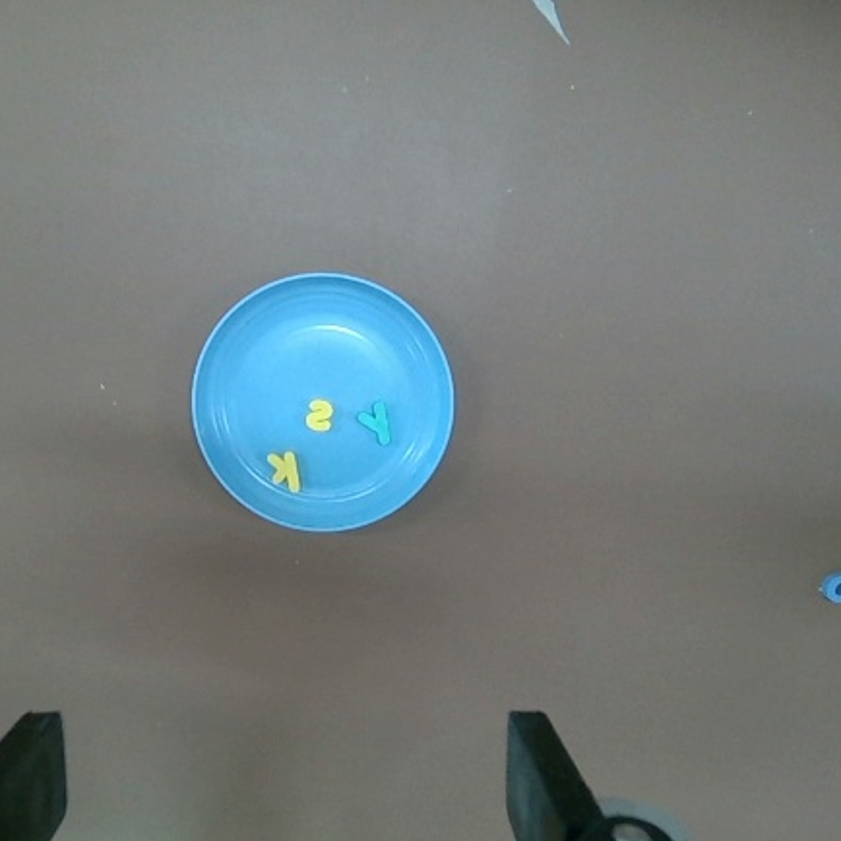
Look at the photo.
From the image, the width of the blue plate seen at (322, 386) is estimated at 19.6 cm.
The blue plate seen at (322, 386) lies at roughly 58.4 cm from the camera.
